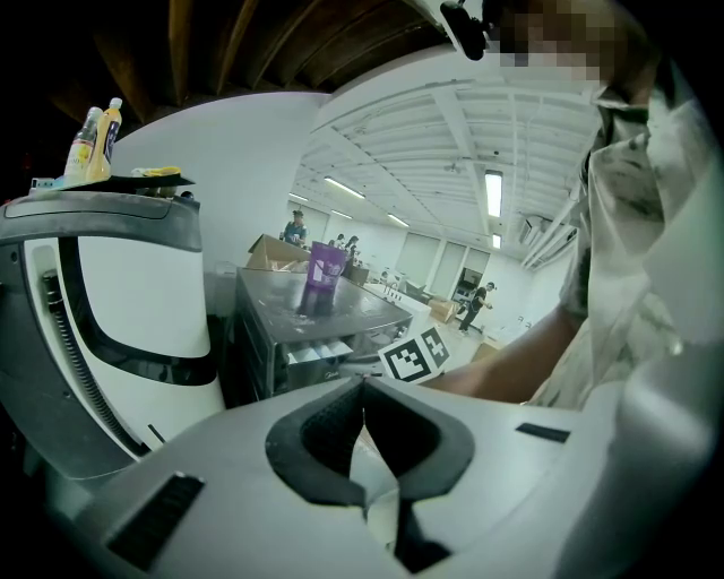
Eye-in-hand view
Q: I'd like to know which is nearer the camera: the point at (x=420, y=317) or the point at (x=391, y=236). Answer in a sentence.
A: Depth-wise, of the point at (x=420, y=317) and the point at (x=391, y=236), the nearer is the point at (x=420, y=317).
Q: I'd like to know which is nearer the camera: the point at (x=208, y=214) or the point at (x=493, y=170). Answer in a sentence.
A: Depth-wise, of the point at (x=208, y=214) and the point at (x=493, y=170), the nearer is the point at (x=208, y=214).
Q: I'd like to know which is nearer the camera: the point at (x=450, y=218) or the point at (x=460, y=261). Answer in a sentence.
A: Depth-wise, of the point at (x=450, y=218) and the point at (x=460, y=261), the nearer is the point at (x=450, y=218).
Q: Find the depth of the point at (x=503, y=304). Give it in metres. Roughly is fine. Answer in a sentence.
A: The camera sees the point at (x=503, y=304) at a depth of 4.1 m.
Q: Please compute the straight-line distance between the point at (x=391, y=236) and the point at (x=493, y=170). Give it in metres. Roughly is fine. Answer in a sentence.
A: A string stretched from the point at (x=391, y=236) to the point at (x=493, y=170) would measure 3.8 m.
